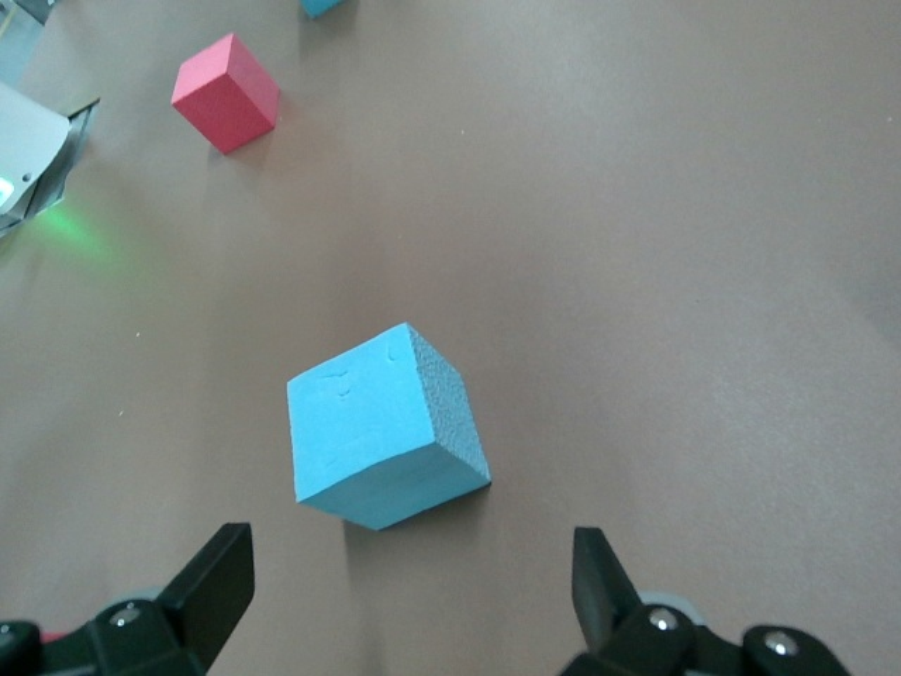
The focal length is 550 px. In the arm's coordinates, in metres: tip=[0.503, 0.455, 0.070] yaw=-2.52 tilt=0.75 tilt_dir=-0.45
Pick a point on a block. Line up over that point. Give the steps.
Block: at (387, 427)
Spot straight below the gripper: (503, 568)
Gap right in the picture ≈ -0.023 m
Gap up in the picture ≈ 0.046 m
Picture right, in the arm's axes = (cos(yaw), sin(yaw)) = (cos(-2.52), sin(-2.52)) = (-0.813, -0.582)
Picture up, in the arm's axes = (-sin(yaw), cos(yaw)) = (0.582, -0.813)
Move = gap right · picture right + gap up · picture up = -0.023 · (-0.813, -0.582) + 0.046 · (0.582, -0.813) = (0.045, -0.024) m
Goal = tip + move = (0.503, 0.455) + (0.045, -0.024) = (0.548, 0.431) m
Distance to move = √(0.045² + (-0.024)²) = 0.051 m
Lined up already (within 0.02 m)? 0.051 ≥ 0.02, so no
